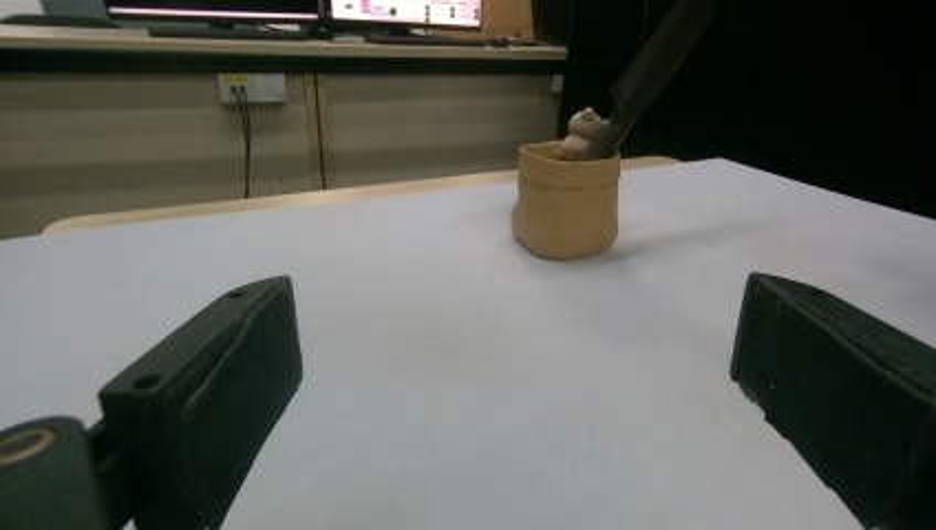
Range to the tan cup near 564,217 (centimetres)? About 34.7 cm.
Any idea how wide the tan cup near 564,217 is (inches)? About 2.9 in.
